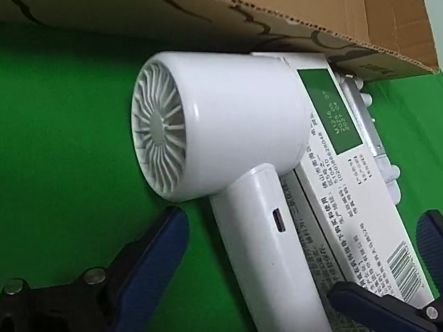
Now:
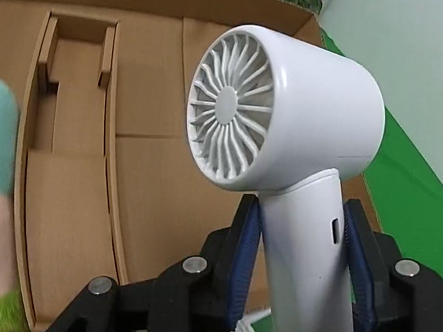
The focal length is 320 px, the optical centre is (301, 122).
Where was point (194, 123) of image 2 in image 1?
moved
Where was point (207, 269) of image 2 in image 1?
on the gripper
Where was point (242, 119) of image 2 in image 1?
moved
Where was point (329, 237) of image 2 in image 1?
moved
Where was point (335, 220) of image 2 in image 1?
moved
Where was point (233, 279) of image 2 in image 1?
on the gripper
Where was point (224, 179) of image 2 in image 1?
moved
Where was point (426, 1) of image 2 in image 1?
out of view
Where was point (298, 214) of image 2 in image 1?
moved
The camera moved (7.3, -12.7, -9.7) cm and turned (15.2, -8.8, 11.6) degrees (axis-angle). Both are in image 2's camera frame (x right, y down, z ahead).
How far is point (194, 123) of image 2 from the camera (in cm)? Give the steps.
Match in image 1: it moved, so can't triangulate
Estimated depth ≈ 11.1 cm
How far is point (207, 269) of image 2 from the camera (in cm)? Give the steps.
Match in image 1: it moves with the camera, so can't triangulate
Estimated depth ≈ 7.6 cm
